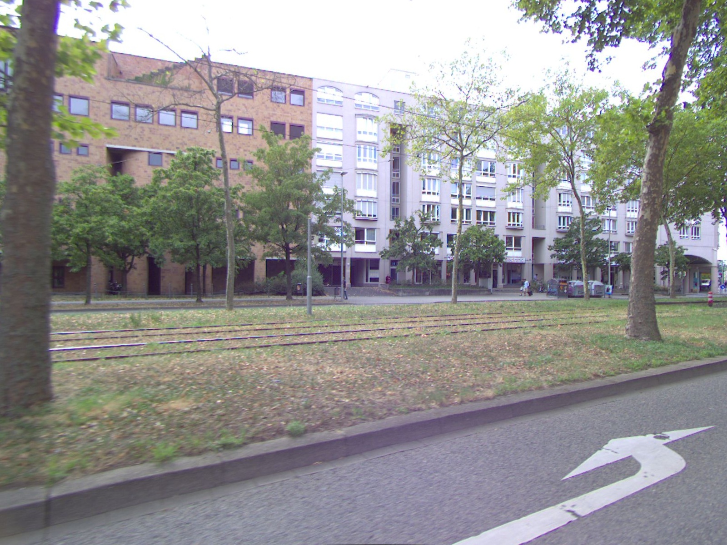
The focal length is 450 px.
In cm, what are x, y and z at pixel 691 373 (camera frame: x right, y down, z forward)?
(501, 148, 663)

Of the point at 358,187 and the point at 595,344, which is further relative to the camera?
the point at 358,187

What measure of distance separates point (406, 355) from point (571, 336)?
13.7 ft

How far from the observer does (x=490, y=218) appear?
51.3 meters

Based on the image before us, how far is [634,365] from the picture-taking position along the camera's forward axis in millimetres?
6490

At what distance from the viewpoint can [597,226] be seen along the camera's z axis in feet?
154

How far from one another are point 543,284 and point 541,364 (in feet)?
159

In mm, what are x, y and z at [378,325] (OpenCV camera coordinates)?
(401, 1371, 12067)

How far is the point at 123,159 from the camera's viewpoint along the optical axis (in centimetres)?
3992

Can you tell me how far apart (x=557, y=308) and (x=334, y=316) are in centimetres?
972

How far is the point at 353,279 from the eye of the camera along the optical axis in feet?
167

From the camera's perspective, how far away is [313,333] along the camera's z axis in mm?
10602

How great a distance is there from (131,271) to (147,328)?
103ft

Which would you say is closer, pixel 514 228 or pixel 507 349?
pixel 507 349

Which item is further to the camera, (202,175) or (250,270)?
(250,270)

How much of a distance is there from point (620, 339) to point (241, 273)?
134ft

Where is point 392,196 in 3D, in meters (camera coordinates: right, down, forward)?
(3.20, -8.08, 49.36)

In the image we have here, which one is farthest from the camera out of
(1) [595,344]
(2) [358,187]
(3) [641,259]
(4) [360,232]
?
(4) [360,232]

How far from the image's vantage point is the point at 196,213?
90.4 ft

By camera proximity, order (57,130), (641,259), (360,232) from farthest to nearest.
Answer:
(360,232) → (641,259) → (57,130)

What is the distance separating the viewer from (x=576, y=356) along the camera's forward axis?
6795 mm

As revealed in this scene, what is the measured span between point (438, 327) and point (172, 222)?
2135 cm

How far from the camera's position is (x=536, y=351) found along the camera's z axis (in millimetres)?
7365
